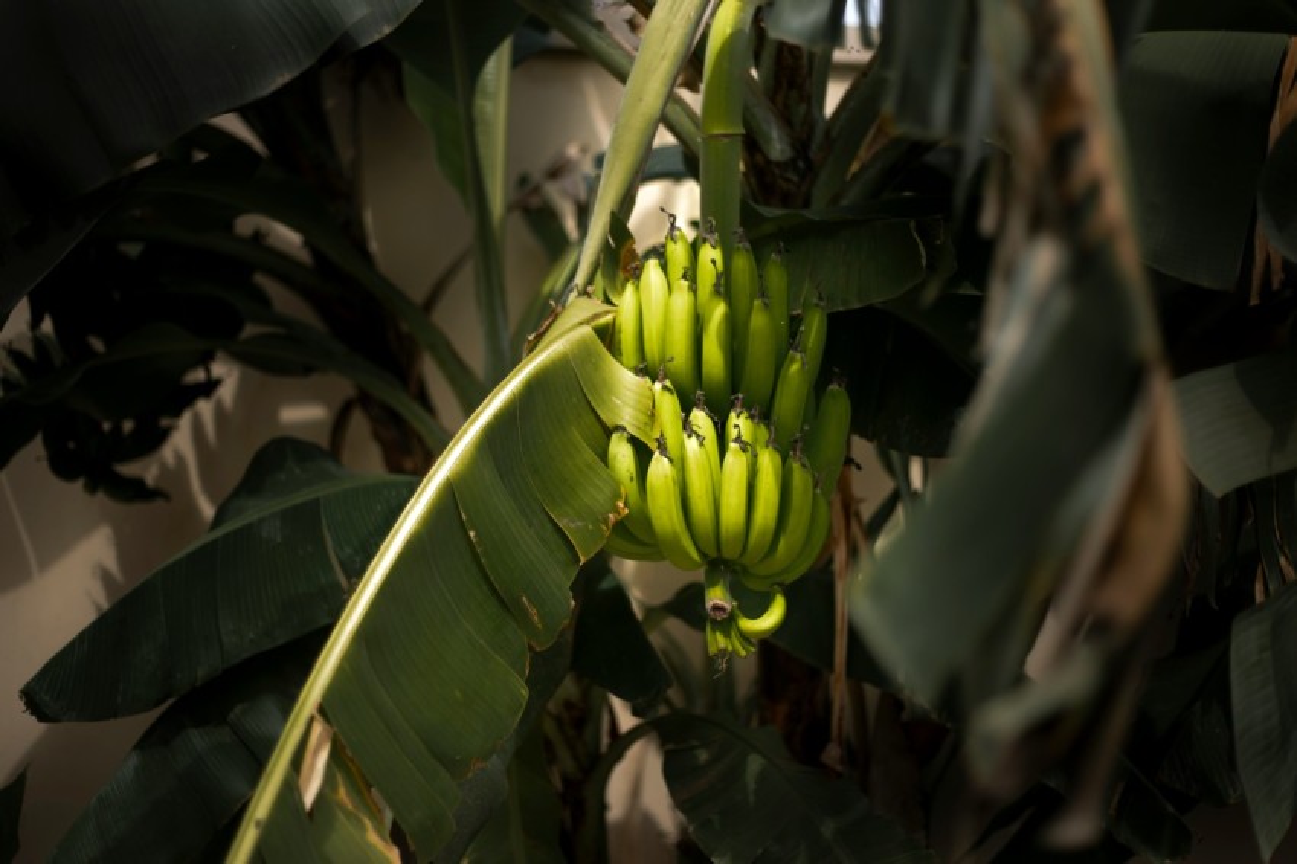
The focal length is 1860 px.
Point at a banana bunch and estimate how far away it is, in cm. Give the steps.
Position in the image: (736, 458)
Edges: (711, 232), (745, 654)
Size in the image = √((745 - 711)² + (654 - 232)²) = 423 px
True size ≈ 42.6 cm
Depth = focal length · true size / size in the image = 1860 · 42.6 / 423 = 187.3 cm
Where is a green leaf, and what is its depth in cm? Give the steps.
Position in the image: (229, 588)
Edges: (40, 719), (409, 478)
Size in the image = √((409 - 40)² + (719 - 478)²) = 441 px
True size ≈ 51.3 cm
Depth = focal length · true size / size in the image = 1860 · 51.3 / 441 = 216.4 cm
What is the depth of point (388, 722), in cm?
170.2
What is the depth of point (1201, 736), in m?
2.313
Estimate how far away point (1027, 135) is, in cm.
115.9
